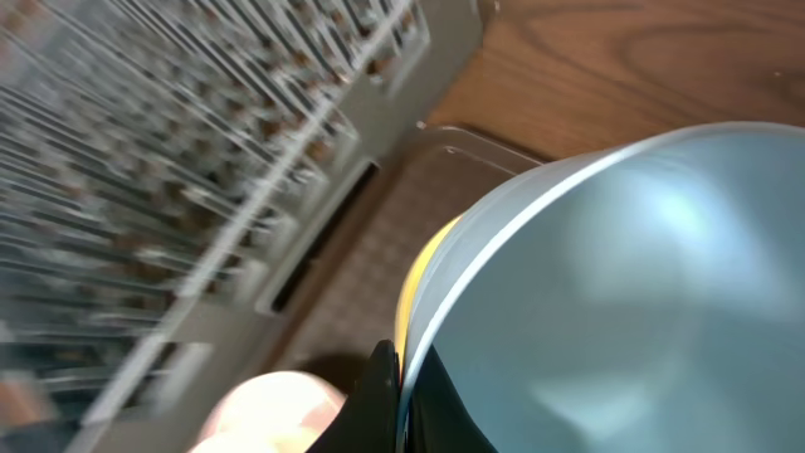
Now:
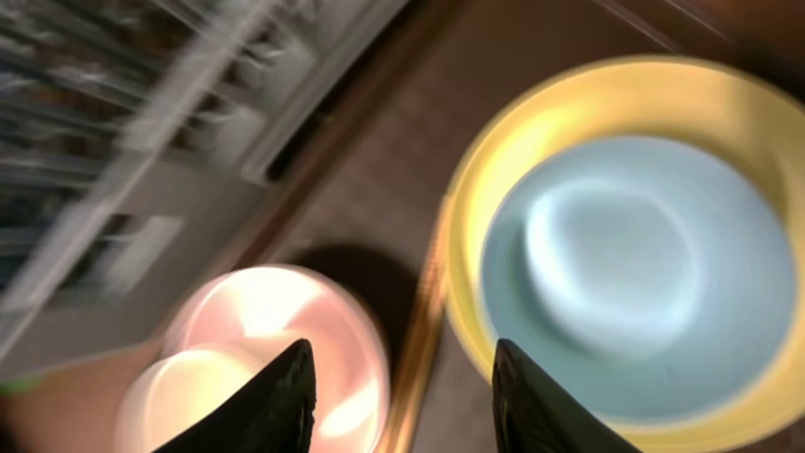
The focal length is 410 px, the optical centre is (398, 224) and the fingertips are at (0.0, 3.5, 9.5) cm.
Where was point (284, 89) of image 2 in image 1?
[282, 245]
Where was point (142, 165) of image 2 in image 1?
[189, 306]
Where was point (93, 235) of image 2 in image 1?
[151, 362]
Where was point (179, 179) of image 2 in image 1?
[212, 314]
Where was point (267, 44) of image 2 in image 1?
[270, 217]
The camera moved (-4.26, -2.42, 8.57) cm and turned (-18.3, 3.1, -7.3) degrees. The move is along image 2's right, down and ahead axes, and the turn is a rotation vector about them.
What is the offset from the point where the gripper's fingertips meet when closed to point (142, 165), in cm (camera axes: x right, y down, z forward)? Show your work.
In image 1: (189, 306)
Lens distortion: small
Without the rotation = (189, 306) rotated by (18.3, -3.1, 7.3) degrees = (160, 145)
Shift in y = 145 − 165 = -20 px
Pixels from centre = 145 − 224 = -79 px
Depth = (focal length × move down − pixels from centre × move ahead) / shift = (410 × (-2.42) − (-79) × 8.57) / (-20) = (-992.2 − (-677.03)) / (-20) = -315.17 / (-20) = 15.8 cm
Right of the camera = (x − centre x) × depth / focal length = (142 − 398) × 15.8 / 410 = -9.9 cm
Down from the camera = (y − centre y) × depth / focal length = (165 − 224) × 15.8 / 410 = -2.3 cm
Offset = (right, down, depth) − fingertips = (-9.9, -2.3, 15.8) − (0.0, 3.5, 9.5) = (-9.9, -5.8, 6.3) cm
Between the fingers? no
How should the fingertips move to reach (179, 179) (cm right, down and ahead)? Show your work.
In image 1: (212, 314)
Lens distortion: small
Without the rotation = (212, 314) rotated by (18.3, -3.1, 7.3) degrees = (185, 156)
Shift in y = 156 − 179 = -23 px
Pixels from centre = 156 − 224 = -68 px
Depth = (focal length × move down − pixels from centre × move ahead) / shift = (410 × (-2.42) − (-68) × 8.57) / (-23) = (-992.2 − (-582.76)) / (-23) = -409.44 / (-23) = 17.8 cm
Right of the camera = (x − centre x) × depth / focal length = (179 − 398) × 17.8 / 410 = -9.5 cm
Down from the camera = (y − centre y) × depth / focal length = (179 − 224) × 17.8 / 410 = -2.0 cm
Offset = (right, down, depth) − fingertips = (-9.5, -2.0, 17.8) − (0.0, 3.5, 9.5) = (-9.5, -5.5, 8.3) cm
Between the fingers? no
